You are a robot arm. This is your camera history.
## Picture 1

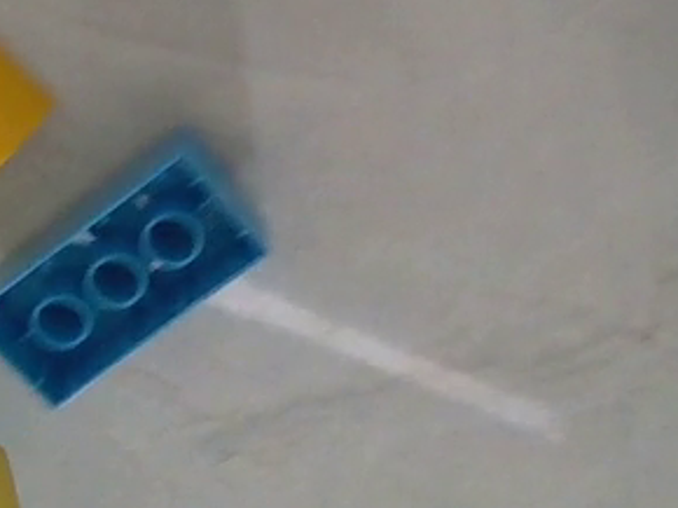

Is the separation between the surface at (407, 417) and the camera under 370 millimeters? yep
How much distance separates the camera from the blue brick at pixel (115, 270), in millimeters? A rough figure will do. roughly 210 millimeters
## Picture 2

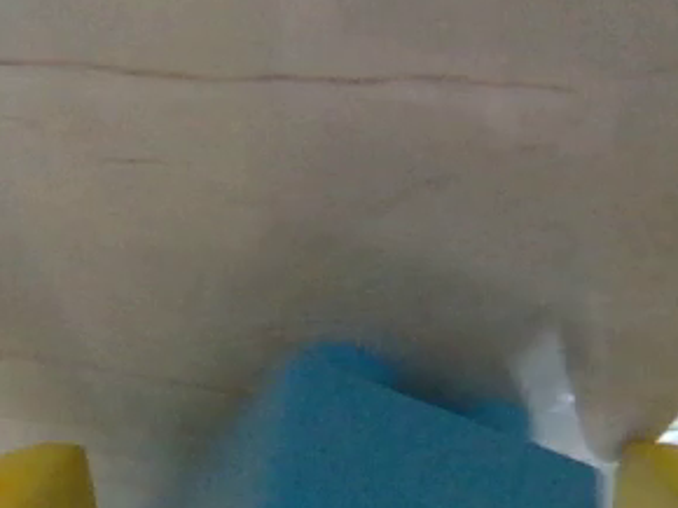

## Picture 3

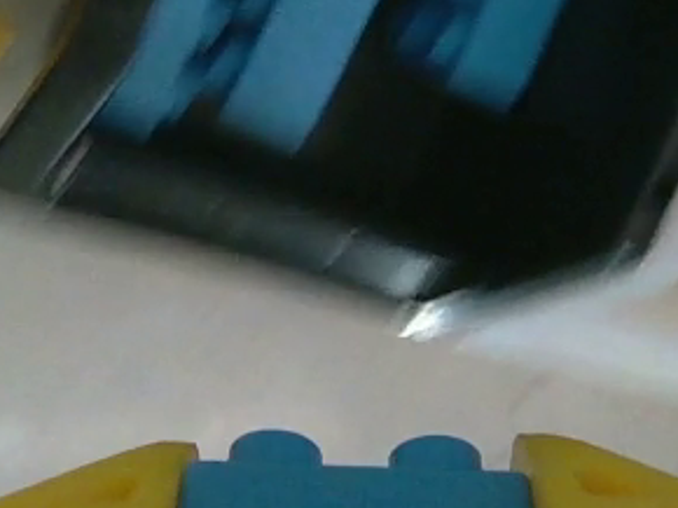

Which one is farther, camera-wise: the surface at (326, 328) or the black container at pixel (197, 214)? the surface at (326, 328)
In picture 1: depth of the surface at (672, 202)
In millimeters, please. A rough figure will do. roughly 242 millimeters
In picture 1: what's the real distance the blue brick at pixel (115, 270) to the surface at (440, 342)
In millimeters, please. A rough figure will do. roughly 90 millimeters
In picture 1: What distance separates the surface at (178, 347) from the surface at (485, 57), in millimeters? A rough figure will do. roughly 108 millimeters
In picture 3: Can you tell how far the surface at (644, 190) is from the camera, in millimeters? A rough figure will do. roughly 182 millimeters
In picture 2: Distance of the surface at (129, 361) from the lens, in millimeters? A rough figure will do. roughly 91 millimeters
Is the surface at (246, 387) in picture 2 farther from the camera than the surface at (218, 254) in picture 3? nope
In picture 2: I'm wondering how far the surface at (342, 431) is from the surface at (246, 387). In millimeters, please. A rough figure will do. roughly 14 millimeters
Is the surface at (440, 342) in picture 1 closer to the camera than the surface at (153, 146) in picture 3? nope
